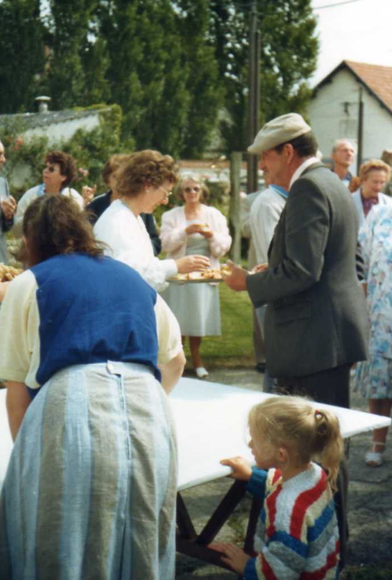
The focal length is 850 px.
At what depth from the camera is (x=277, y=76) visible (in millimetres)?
37581

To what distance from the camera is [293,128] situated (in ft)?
11.2

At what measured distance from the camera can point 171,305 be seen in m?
7.18

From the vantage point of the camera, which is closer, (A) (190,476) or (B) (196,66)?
(A) (190,476)

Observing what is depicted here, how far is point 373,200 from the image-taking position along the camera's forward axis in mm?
6845

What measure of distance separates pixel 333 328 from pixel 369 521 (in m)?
1.24

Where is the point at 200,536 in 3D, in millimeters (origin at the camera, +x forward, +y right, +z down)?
(3189, 17, 920)

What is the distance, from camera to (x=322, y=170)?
342 cm

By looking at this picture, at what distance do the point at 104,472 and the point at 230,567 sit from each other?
975 millimetres

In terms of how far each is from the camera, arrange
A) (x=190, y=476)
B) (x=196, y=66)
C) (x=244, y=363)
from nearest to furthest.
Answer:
(x=190, y=476) → (x=244, y=363) → (x=196, y=66)

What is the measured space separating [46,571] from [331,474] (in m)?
0.98

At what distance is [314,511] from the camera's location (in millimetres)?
2497

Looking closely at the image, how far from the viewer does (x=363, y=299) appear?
3529 mm

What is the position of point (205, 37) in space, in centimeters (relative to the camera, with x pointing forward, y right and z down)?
(3541, 40, -1058)

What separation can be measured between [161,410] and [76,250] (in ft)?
1.62

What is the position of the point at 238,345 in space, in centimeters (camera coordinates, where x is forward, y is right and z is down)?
(842, 42, 55)

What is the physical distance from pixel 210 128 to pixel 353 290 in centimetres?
3405

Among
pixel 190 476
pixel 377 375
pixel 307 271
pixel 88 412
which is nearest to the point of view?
pixel 88 412

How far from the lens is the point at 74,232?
231 centimetres

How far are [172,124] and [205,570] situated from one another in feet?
109

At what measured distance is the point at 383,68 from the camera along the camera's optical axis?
1576 inches

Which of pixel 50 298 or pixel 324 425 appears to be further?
pixel 324 425
